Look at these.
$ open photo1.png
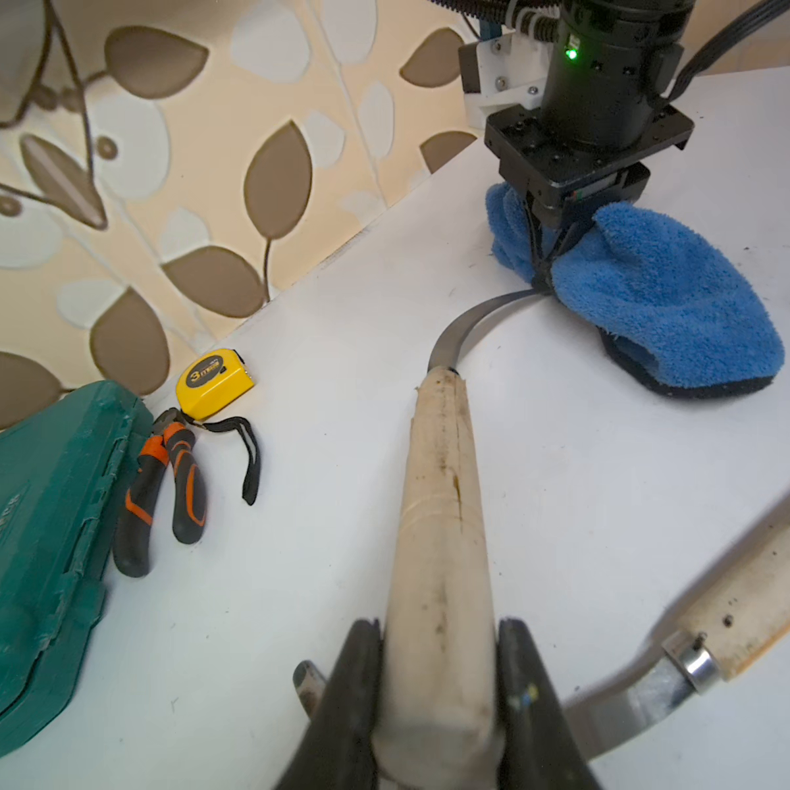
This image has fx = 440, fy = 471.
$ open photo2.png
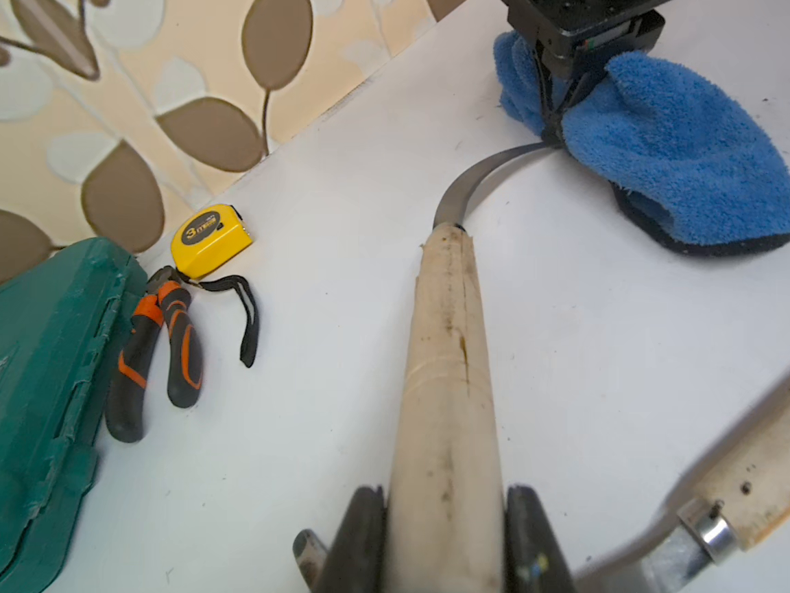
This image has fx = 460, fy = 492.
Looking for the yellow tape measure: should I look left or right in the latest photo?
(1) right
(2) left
(2)

